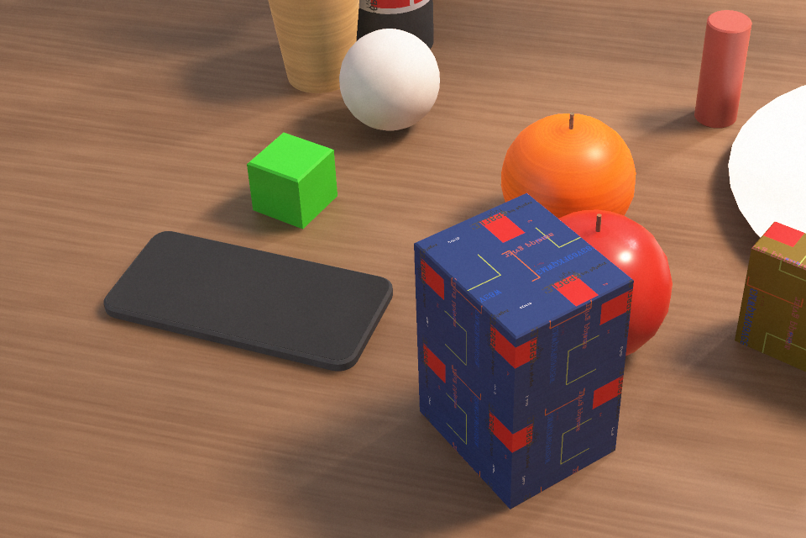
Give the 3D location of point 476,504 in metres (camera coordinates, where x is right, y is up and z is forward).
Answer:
(0.036, -0.115, 0.646)

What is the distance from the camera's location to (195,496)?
65.6cm

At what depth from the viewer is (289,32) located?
0.89m

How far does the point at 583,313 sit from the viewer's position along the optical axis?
0.59 meters

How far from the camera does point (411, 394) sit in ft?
2.31

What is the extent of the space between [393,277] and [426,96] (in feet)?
0.47

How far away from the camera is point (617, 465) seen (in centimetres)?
66.2

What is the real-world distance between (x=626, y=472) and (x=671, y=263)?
16.5 cm

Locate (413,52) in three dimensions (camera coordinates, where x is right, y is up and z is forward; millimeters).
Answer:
(7, 139, 849)

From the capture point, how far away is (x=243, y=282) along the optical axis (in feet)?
2.51

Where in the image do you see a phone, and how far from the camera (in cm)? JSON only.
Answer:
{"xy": [251, 299], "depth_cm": 75.3}

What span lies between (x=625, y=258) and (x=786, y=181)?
0.20 metres

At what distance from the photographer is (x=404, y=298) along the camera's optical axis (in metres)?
0.76

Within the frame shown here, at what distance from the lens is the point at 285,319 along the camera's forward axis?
739mm

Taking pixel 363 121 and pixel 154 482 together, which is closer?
pixel 154 482

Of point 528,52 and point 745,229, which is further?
point 528,52

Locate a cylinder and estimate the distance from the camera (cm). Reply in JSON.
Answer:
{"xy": [722, 68], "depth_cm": 84.8}

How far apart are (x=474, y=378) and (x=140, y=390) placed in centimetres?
19.9

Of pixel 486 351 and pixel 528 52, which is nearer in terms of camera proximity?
pixel 486 351
